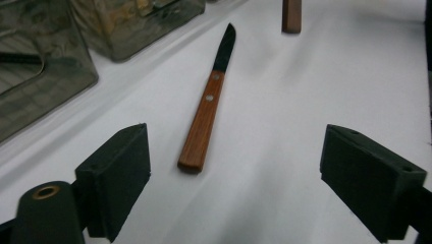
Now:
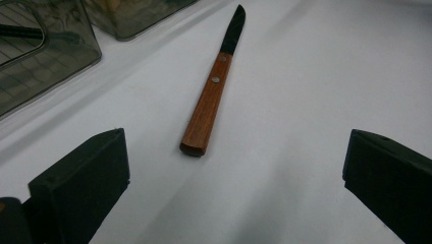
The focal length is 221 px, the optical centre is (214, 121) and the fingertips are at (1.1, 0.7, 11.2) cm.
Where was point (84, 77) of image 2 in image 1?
[81, 100]
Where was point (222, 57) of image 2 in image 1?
[215, 75]
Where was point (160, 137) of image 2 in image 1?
[158, 157]
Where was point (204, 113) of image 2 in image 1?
[199, 131]
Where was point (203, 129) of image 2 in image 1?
[199, 147]
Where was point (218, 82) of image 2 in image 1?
[212, 100]
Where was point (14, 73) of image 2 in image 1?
[15, 100]
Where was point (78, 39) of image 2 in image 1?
[76, 63]
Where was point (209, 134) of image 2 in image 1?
[205, 152]
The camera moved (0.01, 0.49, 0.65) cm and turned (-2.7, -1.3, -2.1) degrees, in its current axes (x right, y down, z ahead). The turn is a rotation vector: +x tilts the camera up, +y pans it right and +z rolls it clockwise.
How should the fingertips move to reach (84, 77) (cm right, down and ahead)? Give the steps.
In image 1: (81, 100)
Lens distortion: small
With the camera's turn undone = (81, 100) rotated by (2.7, 1.3, 2.1) degrees = (88, 85)
Parallax in y = 85 - 77 = 8 px, too small to triangulate
Depth by eye ~ 17.2 cm
Right of the camera ~ -10.3 cm
Down from the camera ~ -3.4 cm
Offset = (right, down, depth) - fingertips = (-10.3, -3.4, 17.2) - (1.1, 0.7, 11.2) = (-11.4, -4.1, 6.0) cm
If I closed now, would that point be between the fingertips? no
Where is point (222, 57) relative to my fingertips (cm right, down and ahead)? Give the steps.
In image 1: (215, 75)
Lens distortion: small
With the camera's turn undone = (215, 75) rotated by (2.7, 1.3, 2.1) degrees = (222, 64)
Parallax in y = 64 - 57 = 7 px, too small to triangulate
Depth by eye ~ 18.5 cm
Right of the camera = (x - centre x) * depth / focal length = (222 - 214) * 18.5 / 221 = 0.7 cm
Down from the camera = (y - centre y) * depth / focal length = (57 - 121) * 18.5 / 221 = -5.4 cm
Offset = (right, down, depth) - fingertips = (0.7, -5.4, 18.5) - (1.1, 0.7, 11.2) = (-0.4, -6.1, 7.3) cm
If I closed now, would that point be between the fingertips? no
